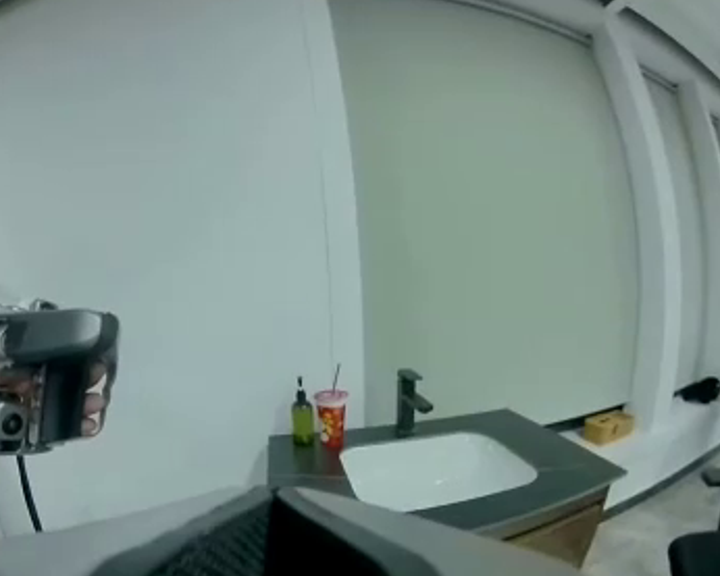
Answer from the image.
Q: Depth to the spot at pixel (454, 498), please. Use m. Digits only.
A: 0.649
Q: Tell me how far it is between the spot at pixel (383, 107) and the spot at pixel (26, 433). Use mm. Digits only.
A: 1307
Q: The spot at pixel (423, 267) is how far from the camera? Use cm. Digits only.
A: 112.1
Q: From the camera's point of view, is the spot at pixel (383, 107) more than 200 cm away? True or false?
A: false
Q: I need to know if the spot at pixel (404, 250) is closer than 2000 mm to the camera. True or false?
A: true
